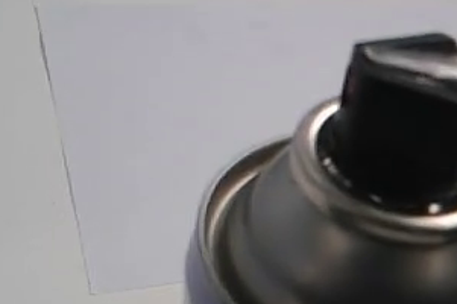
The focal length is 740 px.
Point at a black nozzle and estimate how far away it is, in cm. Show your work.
Position in the image: (406, 134)
Edges: (405, 38), (405, 207)
Apparent span = 207 - 38 = 169 px
Physical span ≈ 2.4 cm
Distance from the camera = focal length * physical span / apparent span = 740 * 2.4 / 169 = 10.5 cm
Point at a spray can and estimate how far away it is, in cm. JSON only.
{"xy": [368, 271], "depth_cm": 10.4}
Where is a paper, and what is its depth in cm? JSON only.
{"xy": [166, 91], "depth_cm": 36.2}
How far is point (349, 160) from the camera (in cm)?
10.5
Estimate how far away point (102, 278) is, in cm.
27.3
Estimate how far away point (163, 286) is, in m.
0.275
